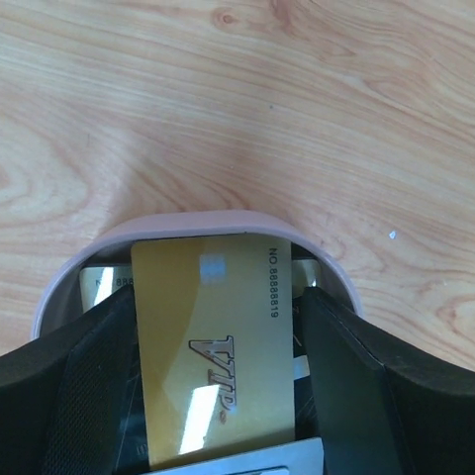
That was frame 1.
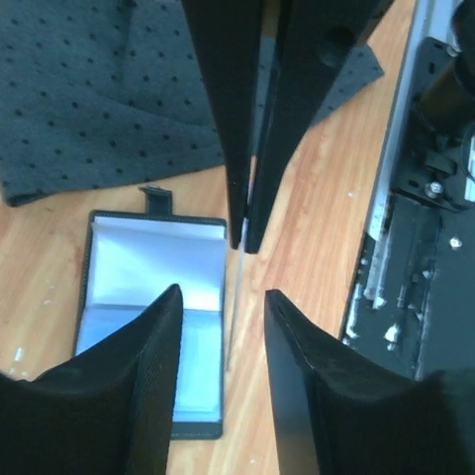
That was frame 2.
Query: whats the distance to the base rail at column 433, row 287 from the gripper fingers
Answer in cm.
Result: 27.3
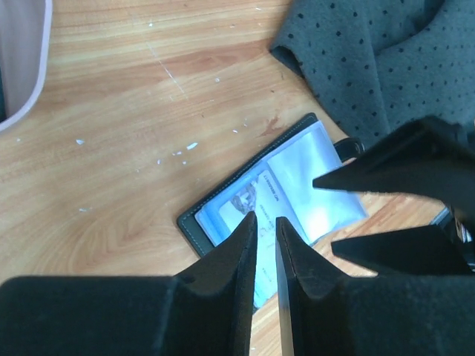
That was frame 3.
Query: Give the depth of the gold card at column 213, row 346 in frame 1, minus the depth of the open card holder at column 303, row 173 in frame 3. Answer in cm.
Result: -13.5
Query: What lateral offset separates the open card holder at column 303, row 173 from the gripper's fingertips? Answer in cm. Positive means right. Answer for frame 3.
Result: +3.0
